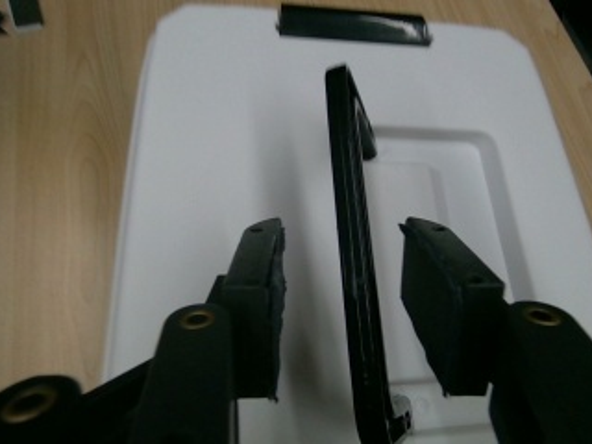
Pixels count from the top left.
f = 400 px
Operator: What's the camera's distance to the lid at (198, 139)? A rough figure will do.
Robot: Roughly 0.15 m.
